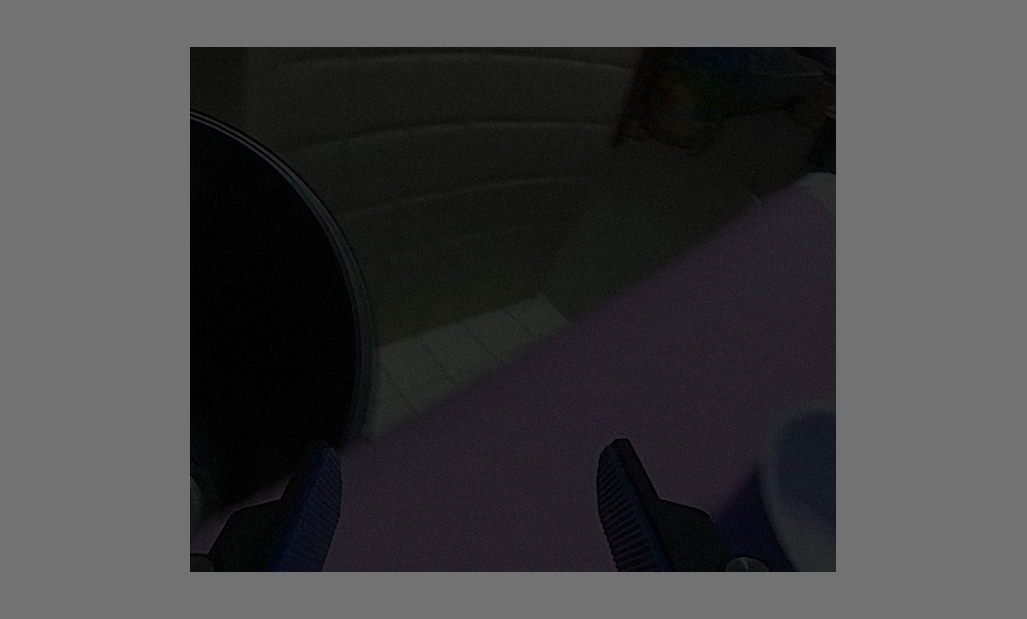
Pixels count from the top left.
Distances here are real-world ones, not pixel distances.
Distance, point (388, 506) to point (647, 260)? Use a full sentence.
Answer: The actual distance between point (388, 506) and point (647, 260) is close to 175.7 centimeters.
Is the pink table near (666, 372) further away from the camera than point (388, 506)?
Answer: yes
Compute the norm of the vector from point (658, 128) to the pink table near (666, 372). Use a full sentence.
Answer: Taking depth into account, point (658, 128) and the pink table near (666, 372) are 250.7 centimeters apart.
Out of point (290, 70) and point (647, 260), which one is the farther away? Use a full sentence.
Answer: As for point (290, 70) and point (647, 260), the farther away is point (647, 260).
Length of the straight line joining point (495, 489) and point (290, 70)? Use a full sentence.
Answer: The segment joining point (495, 489) and point (290, 70) has a length of 29.3 centimeters.
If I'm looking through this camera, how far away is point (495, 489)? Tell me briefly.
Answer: Point (495, 489) lies at roughly 18.3 centimeters from the camera.
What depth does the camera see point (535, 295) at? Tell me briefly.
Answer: The camera is separated from point (535, 295) by 74.3 centimeters.
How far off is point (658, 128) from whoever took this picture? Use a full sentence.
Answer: Seen from the camera, point (658, 128) lies at a depth of 254.3 centimeters.
